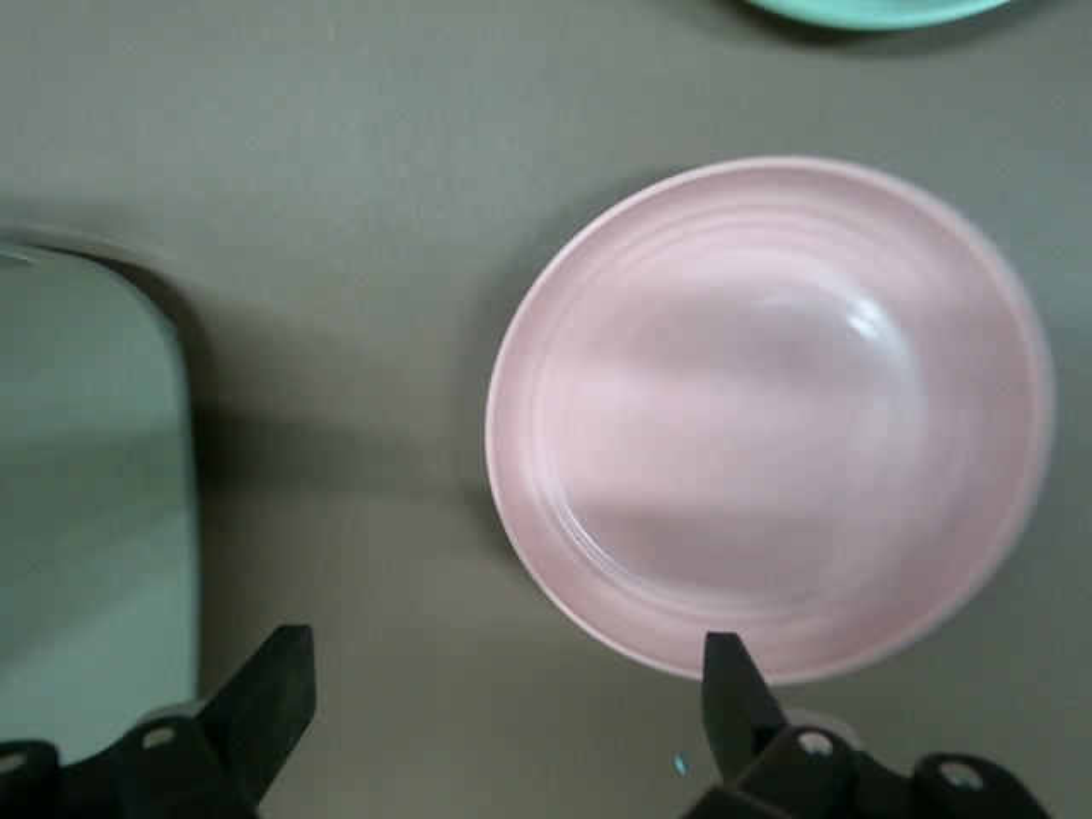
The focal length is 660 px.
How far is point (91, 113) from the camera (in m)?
0.250
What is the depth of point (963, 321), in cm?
24.2
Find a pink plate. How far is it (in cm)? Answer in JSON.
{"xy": [772, 417], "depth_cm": 25.9}
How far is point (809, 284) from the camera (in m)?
0.245
